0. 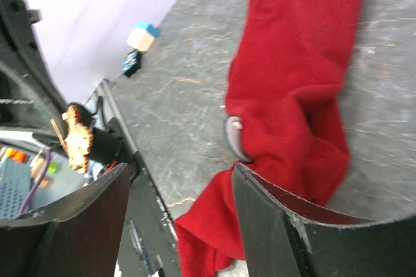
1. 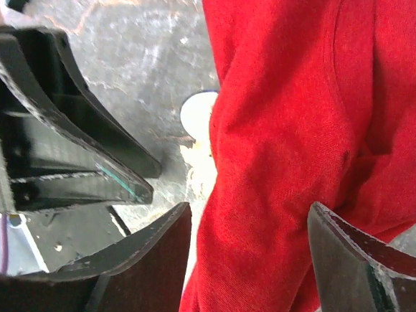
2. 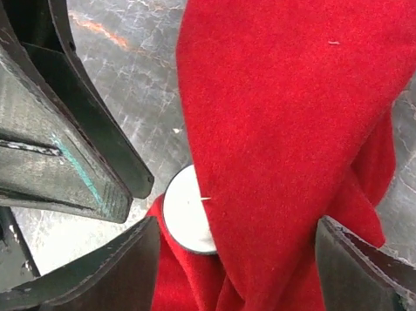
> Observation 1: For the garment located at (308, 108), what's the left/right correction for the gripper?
About 0.03 m to the right, I think.
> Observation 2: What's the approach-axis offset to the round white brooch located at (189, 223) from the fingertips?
Approx. 0.01 m.
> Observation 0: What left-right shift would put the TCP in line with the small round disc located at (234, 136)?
0.04 m to the right, approximately.
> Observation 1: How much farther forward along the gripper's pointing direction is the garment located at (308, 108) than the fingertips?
I'd say 0.04 m.
